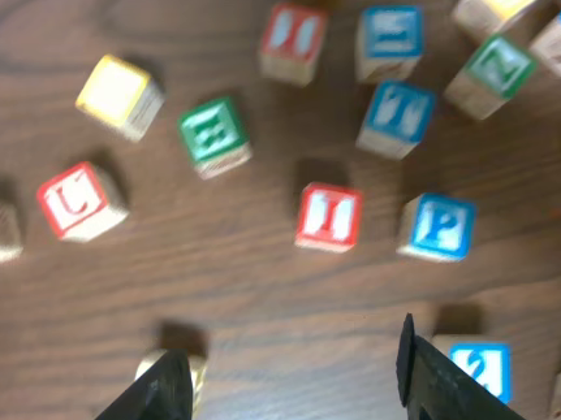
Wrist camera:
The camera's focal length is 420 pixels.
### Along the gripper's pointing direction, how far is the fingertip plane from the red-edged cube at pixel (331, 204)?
13.6 cm

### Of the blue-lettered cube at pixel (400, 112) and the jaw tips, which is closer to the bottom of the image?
the jaw tips

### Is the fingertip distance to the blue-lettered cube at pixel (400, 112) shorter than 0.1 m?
no

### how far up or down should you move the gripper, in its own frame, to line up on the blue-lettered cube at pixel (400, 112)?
up: 3.3 cm

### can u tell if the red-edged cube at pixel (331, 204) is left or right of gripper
right

